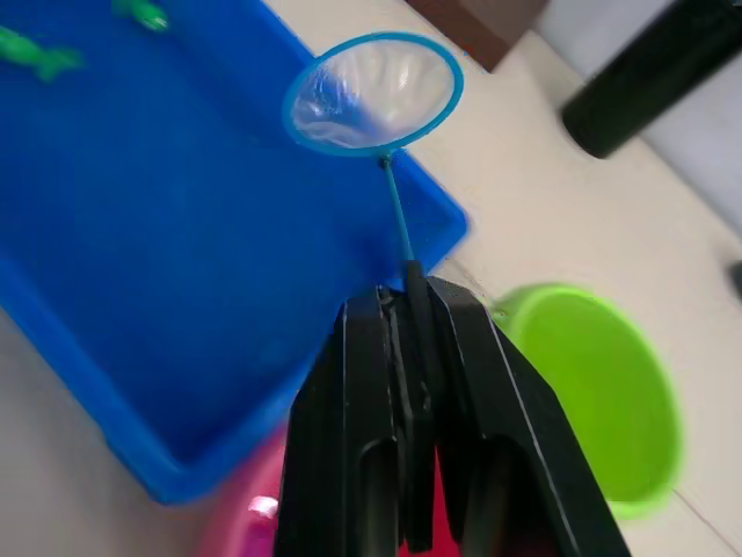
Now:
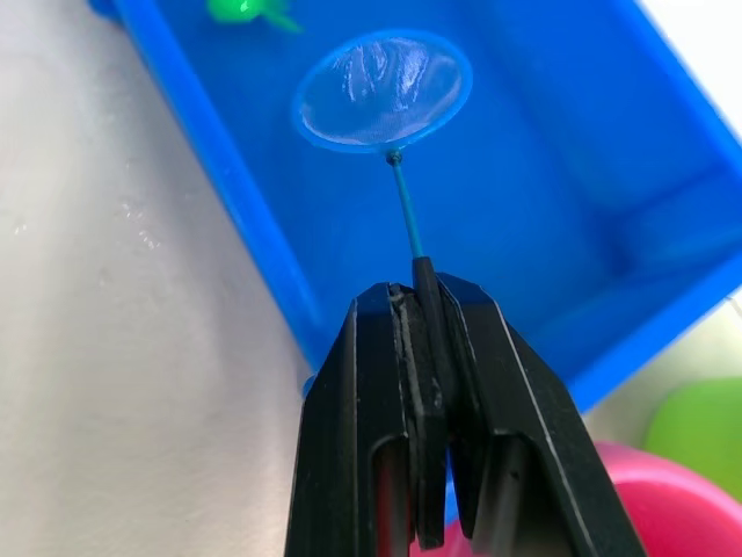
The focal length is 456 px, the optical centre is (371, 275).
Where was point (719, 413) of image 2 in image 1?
hidden
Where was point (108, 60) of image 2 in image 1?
out of view
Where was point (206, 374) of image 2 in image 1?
[38, 444]
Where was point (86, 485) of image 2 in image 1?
out of view
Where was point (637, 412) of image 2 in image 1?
hidden
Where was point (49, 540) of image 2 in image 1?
out of view
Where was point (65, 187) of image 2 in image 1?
out of view
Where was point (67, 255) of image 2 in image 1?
out of view
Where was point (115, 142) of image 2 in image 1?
out of view
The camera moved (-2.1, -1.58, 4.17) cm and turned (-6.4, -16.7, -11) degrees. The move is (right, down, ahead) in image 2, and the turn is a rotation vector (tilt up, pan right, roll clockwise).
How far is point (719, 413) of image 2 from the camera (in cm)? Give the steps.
In image 1: hidden, so can't triangulate
Depth by eye ≈ 20.0 cm
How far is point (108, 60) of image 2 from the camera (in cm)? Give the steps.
In image 1: out of view, so can't triangulate
Depth by eye ≈ 22.0 cm
